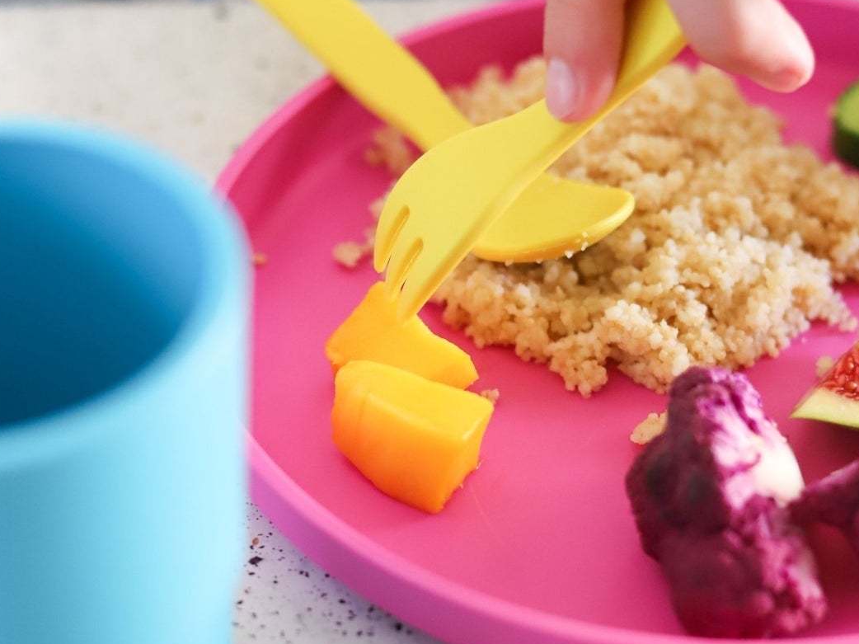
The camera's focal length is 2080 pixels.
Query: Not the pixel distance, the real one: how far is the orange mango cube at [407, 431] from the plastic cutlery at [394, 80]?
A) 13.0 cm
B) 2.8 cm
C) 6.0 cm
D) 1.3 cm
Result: A
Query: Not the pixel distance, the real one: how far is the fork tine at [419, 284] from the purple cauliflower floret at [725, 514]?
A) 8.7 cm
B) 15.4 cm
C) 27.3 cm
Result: A
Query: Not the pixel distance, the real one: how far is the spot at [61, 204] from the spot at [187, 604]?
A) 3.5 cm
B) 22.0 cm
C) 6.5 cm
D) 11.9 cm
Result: C
